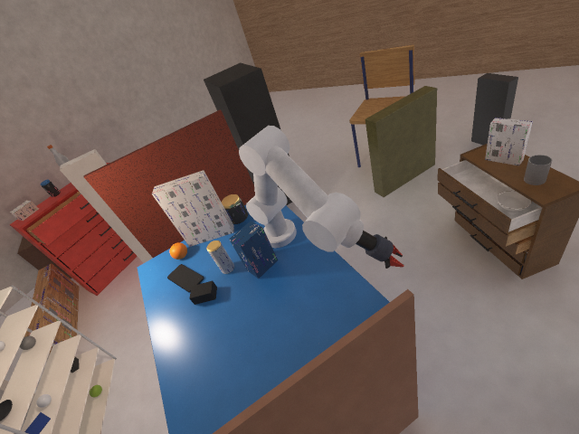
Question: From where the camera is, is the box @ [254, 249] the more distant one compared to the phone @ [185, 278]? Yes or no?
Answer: no

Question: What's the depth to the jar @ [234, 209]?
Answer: About 130.2 cm from the camera.

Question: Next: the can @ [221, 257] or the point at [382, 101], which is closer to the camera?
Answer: The can @ [221, 257], it seems.

